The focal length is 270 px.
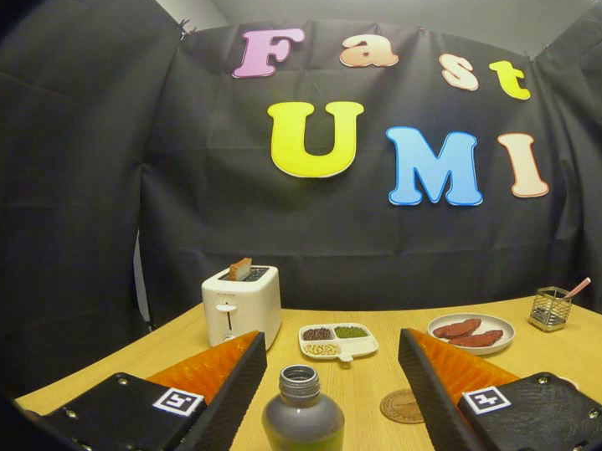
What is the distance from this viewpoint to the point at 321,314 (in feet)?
2.26

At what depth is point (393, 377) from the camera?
0.37 m

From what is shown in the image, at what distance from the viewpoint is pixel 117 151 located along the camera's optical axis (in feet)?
2.42

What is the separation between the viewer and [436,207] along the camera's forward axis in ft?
2.57

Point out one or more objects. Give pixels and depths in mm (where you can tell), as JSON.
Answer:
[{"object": "bottle", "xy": [303, 434]}, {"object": "coaster", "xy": [400, 407], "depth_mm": 276}, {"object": "toaster", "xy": [241, 304], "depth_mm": 454}]

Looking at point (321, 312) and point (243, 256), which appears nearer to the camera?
point (321, 312)

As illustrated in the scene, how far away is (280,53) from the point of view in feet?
2.81

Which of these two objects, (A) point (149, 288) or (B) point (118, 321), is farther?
(A) point (149, 288)

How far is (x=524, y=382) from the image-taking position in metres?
0.06

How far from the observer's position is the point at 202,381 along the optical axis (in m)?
0.09

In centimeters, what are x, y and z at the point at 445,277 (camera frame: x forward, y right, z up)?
(76.9, 45.1, -19.1)

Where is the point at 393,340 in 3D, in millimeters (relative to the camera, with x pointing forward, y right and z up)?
(508, 189, -279)

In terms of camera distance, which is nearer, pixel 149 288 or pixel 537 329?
pixel 537 329

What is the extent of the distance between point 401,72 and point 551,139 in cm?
71.9

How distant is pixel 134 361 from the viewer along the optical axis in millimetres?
390

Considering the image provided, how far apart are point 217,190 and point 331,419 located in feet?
2.66

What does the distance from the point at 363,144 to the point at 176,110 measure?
0.70m

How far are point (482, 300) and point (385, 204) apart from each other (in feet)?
1.69
